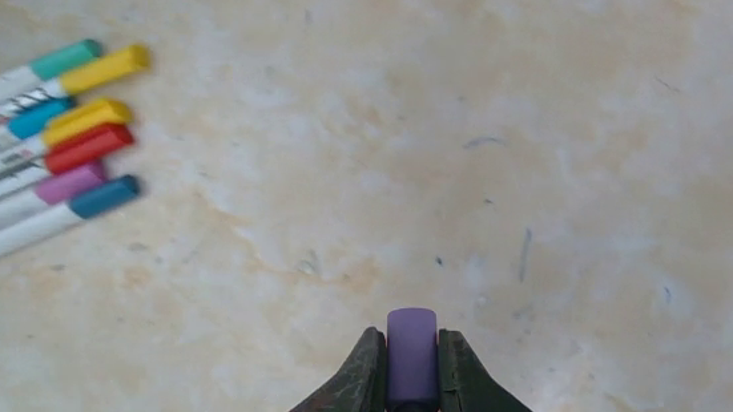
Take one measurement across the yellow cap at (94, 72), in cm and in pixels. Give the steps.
Real span ≈ 4.4 cm
Opposite edges: (62, 85), (148, 53)
Apparent span = √((148 − 62)² + (85 − 53)²) = 92 px
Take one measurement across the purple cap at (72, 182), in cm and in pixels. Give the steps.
Real span ≈ 3.4 cm
Opposite edges: (39, 197), (104, 168)
Apparent span = √((104 − 39)² + (197 − 168)²) = 71 px
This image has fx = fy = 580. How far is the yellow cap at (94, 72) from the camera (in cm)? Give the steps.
Distance from the camera = focal length × real span / apparent span = 580 × 4.4 / 92 = 27.7 cm
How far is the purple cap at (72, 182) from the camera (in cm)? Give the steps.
Distance from the camera = focal length × real span / apparent span = 580 × 3.4 / 71 = 27.8 cm
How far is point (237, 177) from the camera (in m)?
0.276
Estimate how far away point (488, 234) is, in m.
0.265
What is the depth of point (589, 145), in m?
0.261
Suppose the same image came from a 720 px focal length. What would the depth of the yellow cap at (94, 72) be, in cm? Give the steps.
Distance from the camera = focal length × real span / apparent span = 720 × 4.4 / 92 = 34.4 cm
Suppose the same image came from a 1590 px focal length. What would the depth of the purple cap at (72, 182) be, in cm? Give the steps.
Distance from the camera = focal length × real span / apparent span = 1590 × 3.4 / 71 = 76.1 cm
